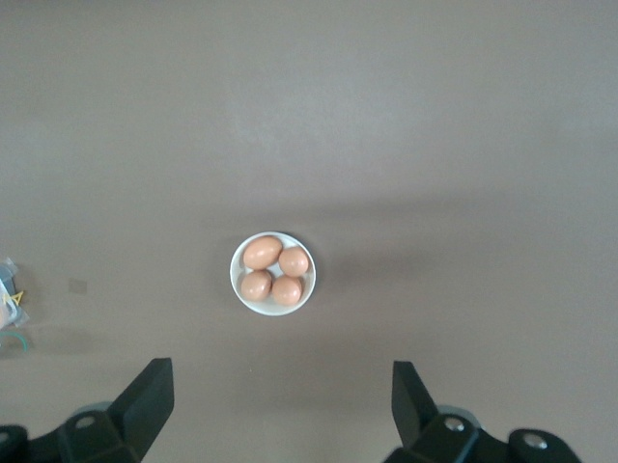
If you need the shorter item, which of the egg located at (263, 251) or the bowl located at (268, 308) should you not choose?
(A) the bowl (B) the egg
A
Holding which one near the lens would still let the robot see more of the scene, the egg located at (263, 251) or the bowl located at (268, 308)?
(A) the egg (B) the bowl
A
